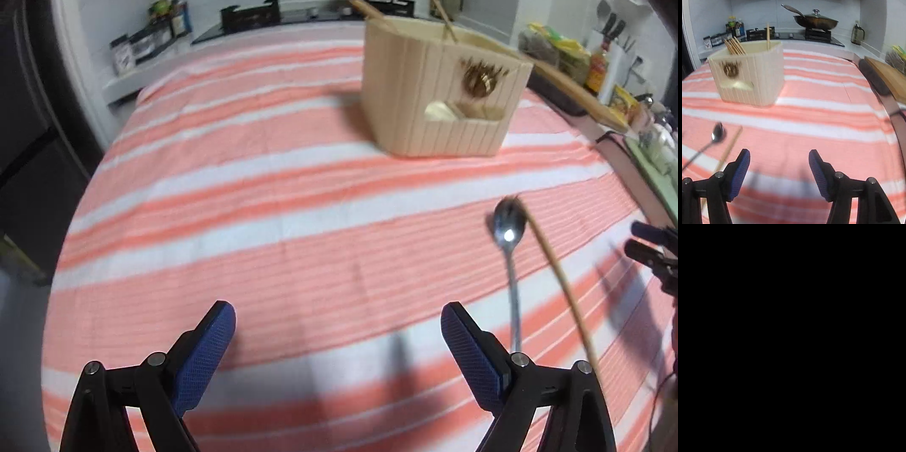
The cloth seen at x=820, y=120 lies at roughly 24.4 cm from the camera.
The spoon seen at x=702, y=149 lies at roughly 17.6 cm from the camera.
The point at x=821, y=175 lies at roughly 8.2 cm from the camera.
